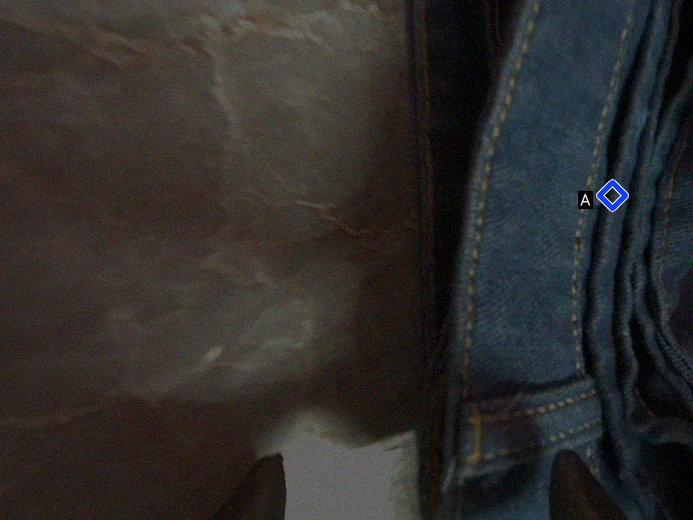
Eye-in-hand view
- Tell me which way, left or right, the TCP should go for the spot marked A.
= right
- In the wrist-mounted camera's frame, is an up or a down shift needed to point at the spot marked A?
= up
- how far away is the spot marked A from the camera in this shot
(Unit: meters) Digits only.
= 0.119
